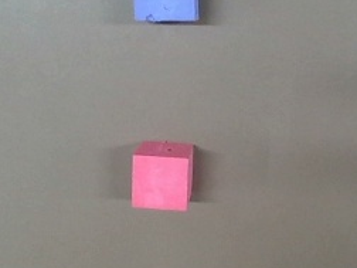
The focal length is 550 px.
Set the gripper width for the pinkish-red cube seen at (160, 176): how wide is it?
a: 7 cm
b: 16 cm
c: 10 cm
a
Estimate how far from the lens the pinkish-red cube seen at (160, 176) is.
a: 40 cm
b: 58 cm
b
